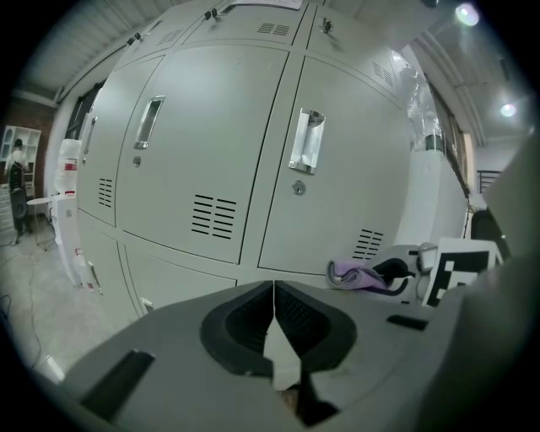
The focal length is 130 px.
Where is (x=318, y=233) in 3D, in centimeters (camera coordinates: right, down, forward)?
(7.7, 2.7, 19.9)

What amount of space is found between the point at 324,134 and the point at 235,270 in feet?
0.872

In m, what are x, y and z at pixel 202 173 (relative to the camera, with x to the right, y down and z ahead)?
(-0.103, -0.065, 0.170)

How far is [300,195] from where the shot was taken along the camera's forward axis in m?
0.187

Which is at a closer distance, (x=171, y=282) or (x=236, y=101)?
(x=236, y=101)

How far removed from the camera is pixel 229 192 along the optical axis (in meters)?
0.179

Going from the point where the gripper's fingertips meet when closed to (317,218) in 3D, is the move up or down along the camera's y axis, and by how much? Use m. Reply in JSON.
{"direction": "up", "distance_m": 0.050}

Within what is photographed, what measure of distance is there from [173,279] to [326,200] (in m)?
0.312

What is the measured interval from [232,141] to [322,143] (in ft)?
0.455

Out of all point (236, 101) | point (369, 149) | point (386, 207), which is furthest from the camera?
point (386, 207)

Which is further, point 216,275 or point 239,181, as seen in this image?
point 216,275

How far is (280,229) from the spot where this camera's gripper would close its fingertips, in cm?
9.0

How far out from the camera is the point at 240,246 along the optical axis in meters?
0.193

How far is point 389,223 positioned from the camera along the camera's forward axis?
8.27 inches

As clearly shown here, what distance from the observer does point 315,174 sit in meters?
0.184

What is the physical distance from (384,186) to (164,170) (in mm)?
394

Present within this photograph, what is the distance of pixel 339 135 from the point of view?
0.175 meters

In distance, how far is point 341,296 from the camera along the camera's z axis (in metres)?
0.067

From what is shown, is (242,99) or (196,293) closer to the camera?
(242,99)

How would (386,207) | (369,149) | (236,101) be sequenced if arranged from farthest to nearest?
(386,207) > (369,149) > (236,101)

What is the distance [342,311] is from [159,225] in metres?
0.263

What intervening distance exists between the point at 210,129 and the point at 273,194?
0.461 feet

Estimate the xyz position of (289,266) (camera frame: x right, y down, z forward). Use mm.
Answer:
(31, 84, 205)

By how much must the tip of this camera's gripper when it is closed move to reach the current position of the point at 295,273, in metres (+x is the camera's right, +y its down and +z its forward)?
(0.035, 0.046, 0.098)

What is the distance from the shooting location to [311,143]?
17.5 centimetres

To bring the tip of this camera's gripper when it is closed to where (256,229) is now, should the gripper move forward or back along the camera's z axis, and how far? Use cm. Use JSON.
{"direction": "forward", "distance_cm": 8.0}

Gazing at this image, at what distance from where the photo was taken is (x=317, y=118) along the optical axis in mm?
168
